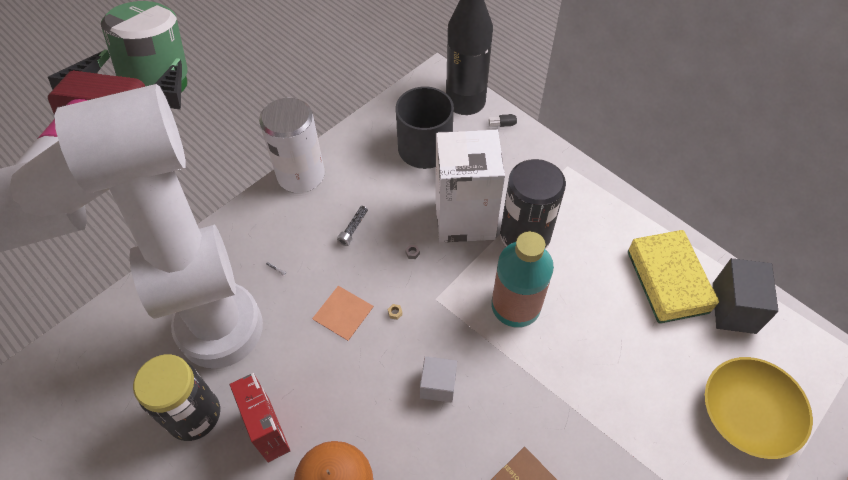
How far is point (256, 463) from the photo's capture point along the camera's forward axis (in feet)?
2.407

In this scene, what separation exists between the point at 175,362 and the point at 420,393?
0.261 m

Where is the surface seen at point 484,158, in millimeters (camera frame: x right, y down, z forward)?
(69, -94, 779)

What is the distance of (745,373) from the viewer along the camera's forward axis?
0.770 m

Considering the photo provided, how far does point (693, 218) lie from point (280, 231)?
905 mm

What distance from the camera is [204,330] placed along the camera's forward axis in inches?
29.50

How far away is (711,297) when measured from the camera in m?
0.801

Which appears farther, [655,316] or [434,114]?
[434,114]

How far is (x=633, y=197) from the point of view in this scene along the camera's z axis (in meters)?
0.917

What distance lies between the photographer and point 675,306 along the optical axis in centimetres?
79.5

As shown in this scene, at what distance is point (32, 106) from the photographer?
6.281 ft

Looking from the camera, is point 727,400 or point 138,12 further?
point 138,12

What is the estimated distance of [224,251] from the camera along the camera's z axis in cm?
71.9

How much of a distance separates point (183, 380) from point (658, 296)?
53.6 centimetres

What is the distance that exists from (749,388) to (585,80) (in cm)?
78.8

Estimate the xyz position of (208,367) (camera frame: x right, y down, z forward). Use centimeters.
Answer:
(-25.0, 14.8, 78.6)
